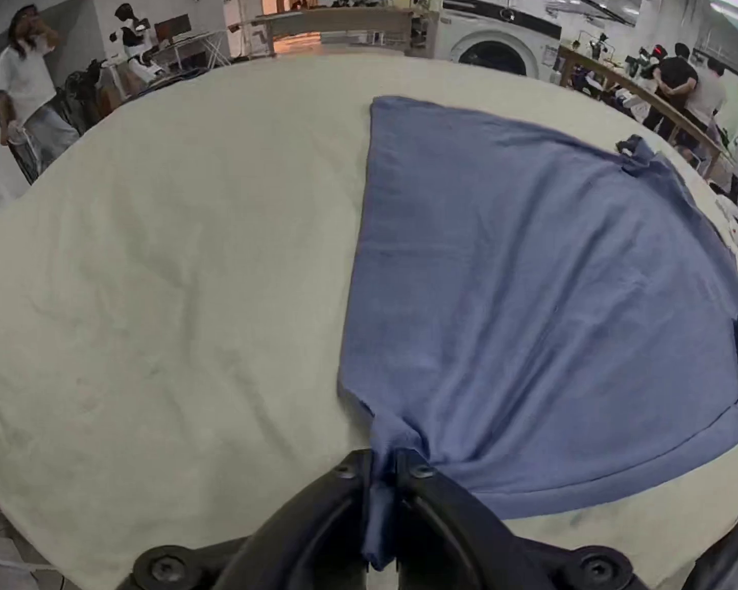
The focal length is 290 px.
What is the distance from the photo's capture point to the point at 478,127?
31.6 centimetres

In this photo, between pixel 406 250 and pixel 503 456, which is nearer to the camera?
pixel 503 456

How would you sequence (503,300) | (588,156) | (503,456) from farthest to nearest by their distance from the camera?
1. (588,156)
2. (503,300)
3. (503,456)

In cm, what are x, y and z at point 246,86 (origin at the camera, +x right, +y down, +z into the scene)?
(-24.5, -42.4, 45.9)

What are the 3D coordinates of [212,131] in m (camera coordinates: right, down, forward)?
(-0.210, -0.224, 0.320)

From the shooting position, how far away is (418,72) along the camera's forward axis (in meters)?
0.534

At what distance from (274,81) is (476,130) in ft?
1.366

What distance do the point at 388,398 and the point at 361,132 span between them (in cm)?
29.0

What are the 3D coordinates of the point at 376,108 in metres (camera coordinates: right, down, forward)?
(0.008, -0.249, 0.341)

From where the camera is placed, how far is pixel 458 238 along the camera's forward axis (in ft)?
0.681

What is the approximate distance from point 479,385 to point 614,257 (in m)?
0.185

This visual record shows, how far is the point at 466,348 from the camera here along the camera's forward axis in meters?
0.177

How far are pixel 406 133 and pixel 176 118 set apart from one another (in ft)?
1.318

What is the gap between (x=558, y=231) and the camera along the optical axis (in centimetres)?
21.2

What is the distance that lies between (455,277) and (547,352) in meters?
0.085

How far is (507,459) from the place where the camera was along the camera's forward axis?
0.151m

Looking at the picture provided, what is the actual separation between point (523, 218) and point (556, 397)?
0.473 feet

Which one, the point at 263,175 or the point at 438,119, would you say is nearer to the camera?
the point at 263,175

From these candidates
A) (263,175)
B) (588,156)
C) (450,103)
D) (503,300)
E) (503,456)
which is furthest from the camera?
(450,103)

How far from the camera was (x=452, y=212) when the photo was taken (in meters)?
0.217

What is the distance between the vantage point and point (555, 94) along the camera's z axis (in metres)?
0.610

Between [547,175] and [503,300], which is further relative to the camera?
[547,175]

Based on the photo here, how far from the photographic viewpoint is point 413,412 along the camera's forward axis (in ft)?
0.518
